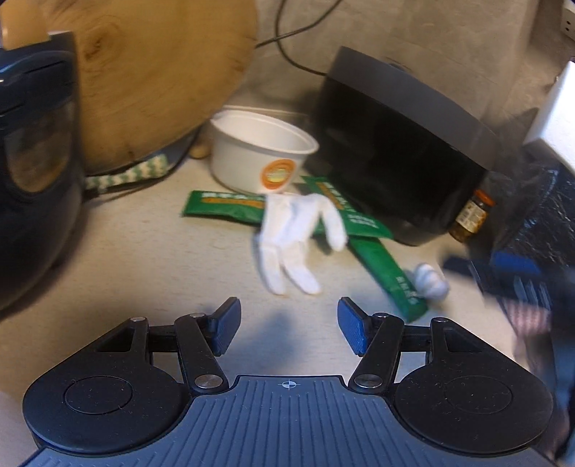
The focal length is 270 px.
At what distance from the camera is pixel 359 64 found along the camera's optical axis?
0.329 m

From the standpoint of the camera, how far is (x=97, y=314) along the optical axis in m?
0.160

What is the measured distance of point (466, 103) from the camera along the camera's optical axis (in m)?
0.456

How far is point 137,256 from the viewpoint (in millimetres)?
214

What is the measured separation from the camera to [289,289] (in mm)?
249

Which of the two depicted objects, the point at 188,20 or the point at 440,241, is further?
the point at 440,241

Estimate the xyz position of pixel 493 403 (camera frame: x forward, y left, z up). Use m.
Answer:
(0.041, -0.050, -0.041)

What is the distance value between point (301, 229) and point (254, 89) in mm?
335

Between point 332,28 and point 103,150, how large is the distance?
493 millimetres

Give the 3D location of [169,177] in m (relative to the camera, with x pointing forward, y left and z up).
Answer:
(0.319, 0.151, 0.073)

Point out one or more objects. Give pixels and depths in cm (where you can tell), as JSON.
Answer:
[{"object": "black bag", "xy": [540, 201]}, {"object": "white glove", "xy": [296, 235], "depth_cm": 26.3}, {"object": "round wooden board", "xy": [153, 70], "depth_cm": 23.0}, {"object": "jar", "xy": [469, 218], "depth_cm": 45.5}, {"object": "dark appliance", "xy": [34, 161]}, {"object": "crumpled white wad", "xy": [429, 281], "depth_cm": 27.9}]

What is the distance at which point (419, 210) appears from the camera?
1.138 ft

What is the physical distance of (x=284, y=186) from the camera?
0.338m

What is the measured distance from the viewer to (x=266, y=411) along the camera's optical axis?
5.1cm

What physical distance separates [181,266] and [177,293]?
31 mm

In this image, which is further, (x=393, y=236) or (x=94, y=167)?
(x=393, y=236)

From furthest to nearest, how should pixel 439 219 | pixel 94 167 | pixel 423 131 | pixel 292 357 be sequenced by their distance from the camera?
pixel 439 219 > pixel 423 131 > pixel 94 167 > pixel 292 357

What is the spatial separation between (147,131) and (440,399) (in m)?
0.324
